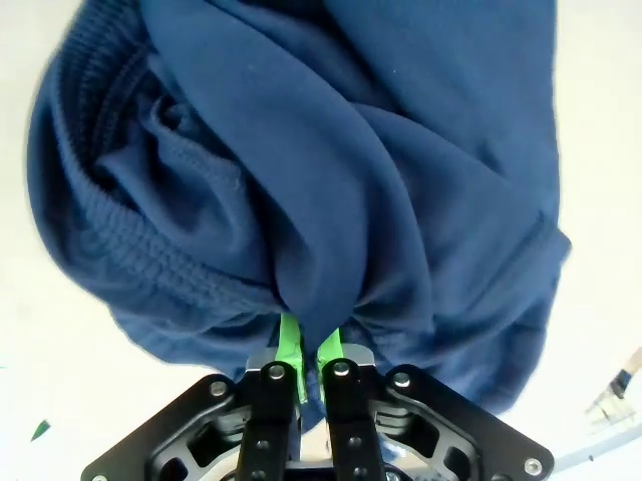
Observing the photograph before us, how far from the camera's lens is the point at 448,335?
0.476 feet

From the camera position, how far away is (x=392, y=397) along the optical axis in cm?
9.2

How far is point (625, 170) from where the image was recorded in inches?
6.00

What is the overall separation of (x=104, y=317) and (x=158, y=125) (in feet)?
0.485

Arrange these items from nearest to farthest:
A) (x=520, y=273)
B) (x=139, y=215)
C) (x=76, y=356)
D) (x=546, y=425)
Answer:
(x=139, y=215) → (x=520, y=273) → (x=76, y=356) → (x=546, y=425)

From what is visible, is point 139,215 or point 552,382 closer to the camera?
point 139,215

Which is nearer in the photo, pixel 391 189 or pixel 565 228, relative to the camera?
pixel 391 189

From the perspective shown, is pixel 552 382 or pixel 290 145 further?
pixel 552 382

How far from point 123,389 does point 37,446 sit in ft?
0.999

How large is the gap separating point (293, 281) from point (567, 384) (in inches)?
12.19

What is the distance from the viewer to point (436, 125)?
0.353ft

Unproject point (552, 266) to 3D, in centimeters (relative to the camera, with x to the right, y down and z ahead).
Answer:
(9.9, 0.7, 13.6)

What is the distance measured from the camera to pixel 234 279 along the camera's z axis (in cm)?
11.7

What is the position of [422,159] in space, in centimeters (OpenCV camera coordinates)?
(3.2, -2.8, 11.0)

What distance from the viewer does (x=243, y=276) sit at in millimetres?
117

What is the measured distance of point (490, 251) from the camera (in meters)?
0.125

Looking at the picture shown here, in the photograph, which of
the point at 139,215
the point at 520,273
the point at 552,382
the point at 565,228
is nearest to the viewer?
the point at 139,215

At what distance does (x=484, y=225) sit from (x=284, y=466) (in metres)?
0.099

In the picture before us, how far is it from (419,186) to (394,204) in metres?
0.015

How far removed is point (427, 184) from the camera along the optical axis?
4.48 inches

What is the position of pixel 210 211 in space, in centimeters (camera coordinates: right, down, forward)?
(-3.4, -1.1, 10.8)

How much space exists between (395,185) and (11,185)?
19.0 cm

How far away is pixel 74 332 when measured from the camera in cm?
20.1
